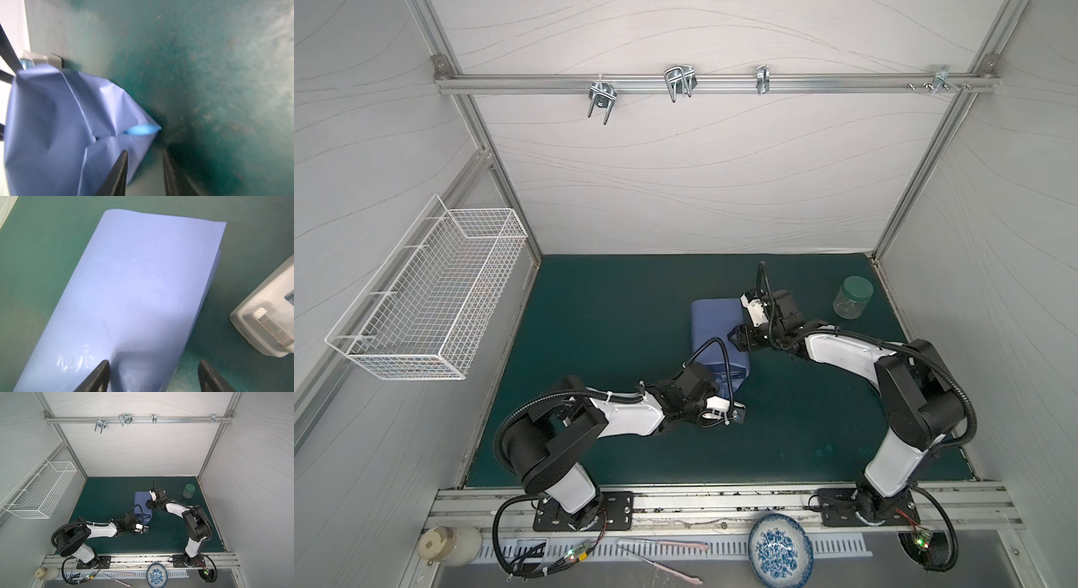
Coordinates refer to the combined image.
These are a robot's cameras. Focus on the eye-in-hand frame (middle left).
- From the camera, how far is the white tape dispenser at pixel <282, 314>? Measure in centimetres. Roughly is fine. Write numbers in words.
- ten centimetres
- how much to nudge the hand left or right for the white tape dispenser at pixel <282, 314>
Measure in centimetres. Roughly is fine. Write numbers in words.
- right by eleven centimetres
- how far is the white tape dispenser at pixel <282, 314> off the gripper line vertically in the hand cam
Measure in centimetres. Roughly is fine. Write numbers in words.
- up by three centimetres
